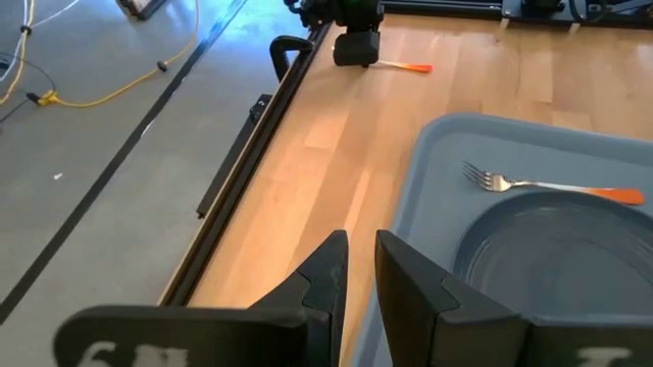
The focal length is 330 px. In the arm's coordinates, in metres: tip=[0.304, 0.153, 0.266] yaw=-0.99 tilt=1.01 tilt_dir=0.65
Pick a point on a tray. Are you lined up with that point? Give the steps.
Tray: at (429, 173)
Where the gripper would land if it went straight down: below the picture
Offset right in the picture ≈ 0.094 m
Offset up in the picture ≈ 0.234 m
Picture right, in the arm's axes = (cos(yaw), sin(yaw)) = (cos(-0.99), sin(-0.99)) = (0.549, -0.836)
Picture up, in the arm's axes = (-sin(yaw), cos(yaw)) = (0.836, 0.549)
Move = offset right × picture right + offset up × picture up = 0.094 × (0.549, -0.836) + 0.234 × (0.836, 0.549) = (0.247, 0.050) m
Goal = tip + move = (0.304, 0.153) + (0.247, 0.050) = (0.551, 0.203) m
Distance to move = √(0.247² + 0.050²) = 0.252 m
Lined up (within 0.02 m)? 0.252 ≥ 0.02, so no
